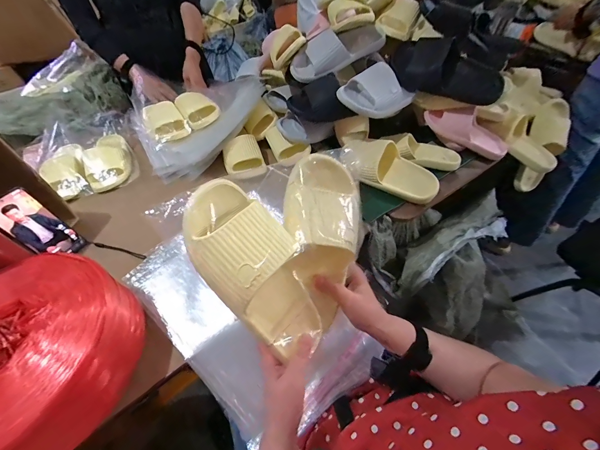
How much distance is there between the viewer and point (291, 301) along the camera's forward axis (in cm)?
34.6

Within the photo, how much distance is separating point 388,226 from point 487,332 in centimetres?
98.0

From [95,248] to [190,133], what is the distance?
387mm

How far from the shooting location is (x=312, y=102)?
726 millimetres

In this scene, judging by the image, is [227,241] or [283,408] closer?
[227,241]

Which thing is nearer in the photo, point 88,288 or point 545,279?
point 88,288

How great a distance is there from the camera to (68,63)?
3.634ft

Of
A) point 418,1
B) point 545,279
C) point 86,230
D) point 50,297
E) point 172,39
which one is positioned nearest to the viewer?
point 50,297

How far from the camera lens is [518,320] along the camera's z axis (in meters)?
1.199

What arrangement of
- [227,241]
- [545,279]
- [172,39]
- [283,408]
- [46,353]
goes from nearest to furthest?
[227,241] < [283,408] < [46,353] < [172,39] < [545,279]

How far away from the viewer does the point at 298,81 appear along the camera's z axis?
2.315 feet

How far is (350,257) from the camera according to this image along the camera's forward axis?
0.376m

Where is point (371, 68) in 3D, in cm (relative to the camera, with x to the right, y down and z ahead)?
(17.1, -37.5, 63.7)

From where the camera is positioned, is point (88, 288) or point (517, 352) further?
point (517, 352)

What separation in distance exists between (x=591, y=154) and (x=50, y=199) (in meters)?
1.771

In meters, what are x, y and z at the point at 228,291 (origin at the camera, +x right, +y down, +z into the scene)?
(-0.077, 0.072, 0.289)

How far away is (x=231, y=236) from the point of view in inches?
11.39

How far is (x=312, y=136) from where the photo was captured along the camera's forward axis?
0.800 meters

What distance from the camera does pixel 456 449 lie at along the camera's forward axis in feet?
0.817

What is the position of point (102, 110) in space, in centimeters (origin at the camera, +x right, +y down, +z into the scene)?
(-72.6, -42.3, 98.2)

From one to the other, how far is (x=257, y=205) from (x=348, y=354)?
1.188ft

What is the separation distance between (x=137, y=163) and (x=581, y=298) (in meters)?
1.859
